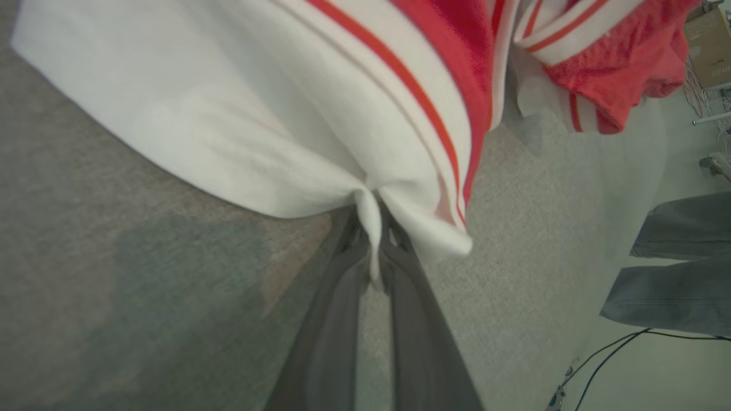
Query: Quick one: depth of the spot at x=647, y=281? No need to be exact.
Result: 50 centimeters
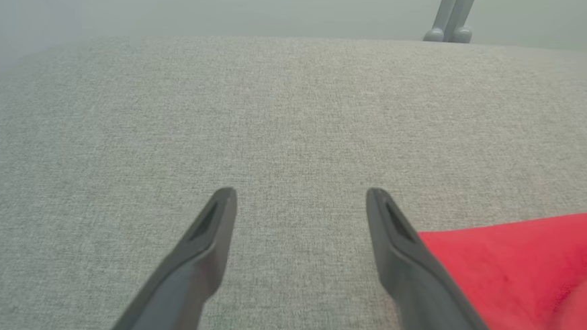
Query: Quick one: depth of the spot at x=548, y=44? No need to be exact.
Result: 72 centimeters
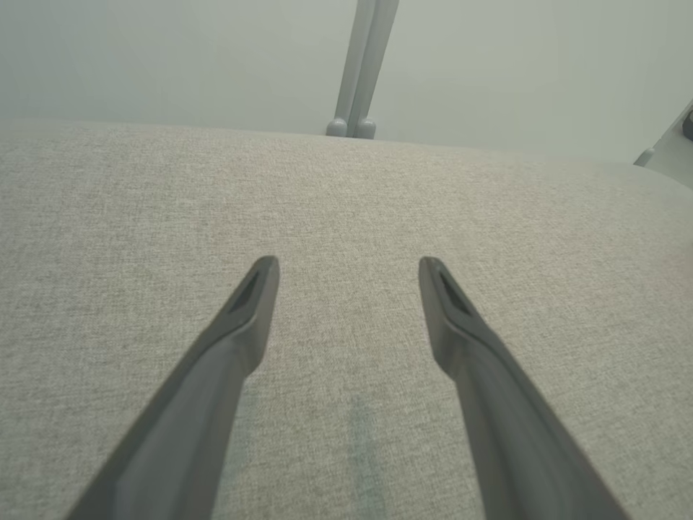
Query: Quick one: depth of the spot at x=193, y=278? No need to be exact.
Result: 17 centimeters
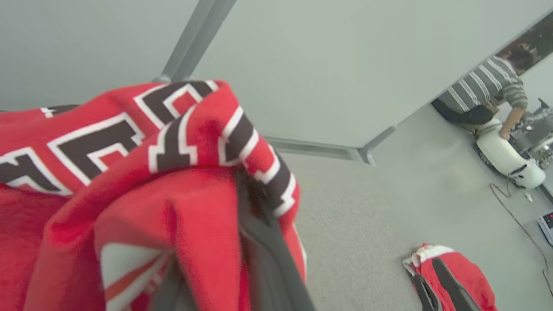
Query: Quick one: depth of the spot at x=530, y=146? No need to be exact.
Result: 305 centimeters
